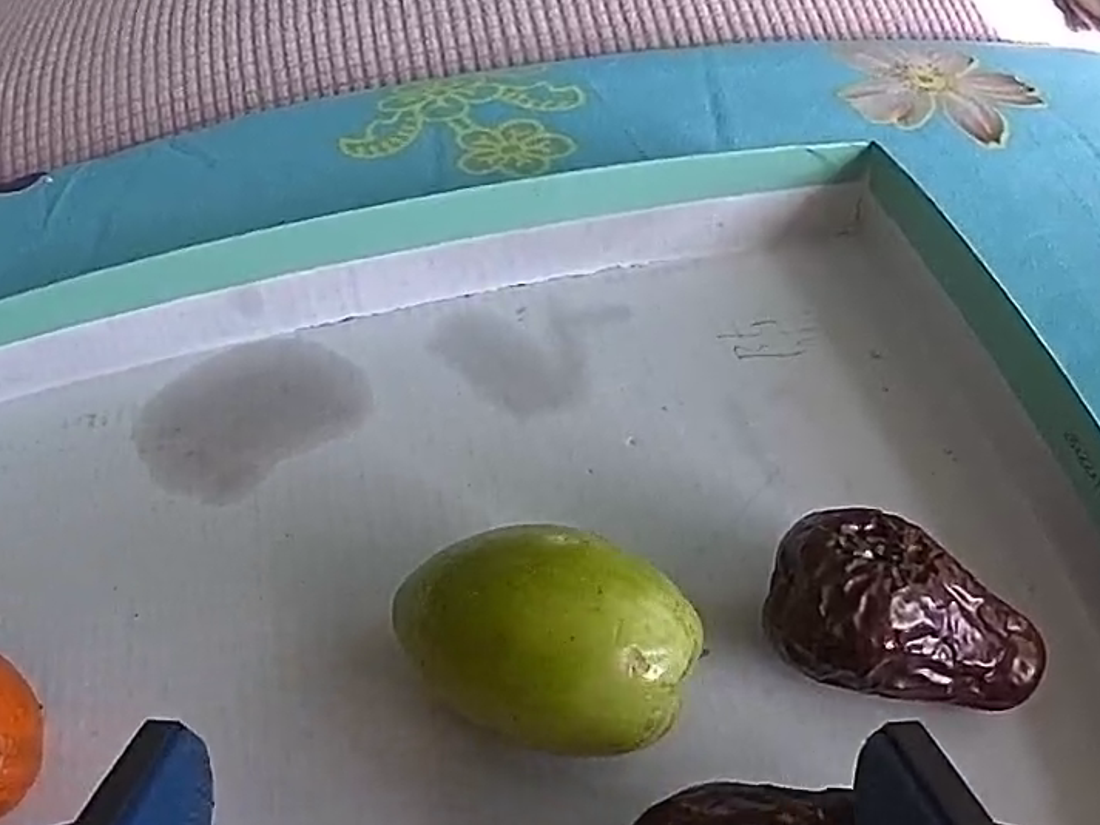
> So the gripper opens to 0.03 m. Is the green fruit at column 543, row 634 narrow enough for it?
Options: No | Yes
No
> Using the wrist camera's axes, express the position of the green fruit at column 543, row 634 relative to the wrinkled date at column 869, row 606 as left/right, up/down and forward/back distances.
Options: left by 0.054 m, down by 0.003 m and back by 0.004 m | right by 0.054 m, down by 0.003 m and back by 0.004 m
left by 0.054 m, down by 0.003 m and back by 0.004 m
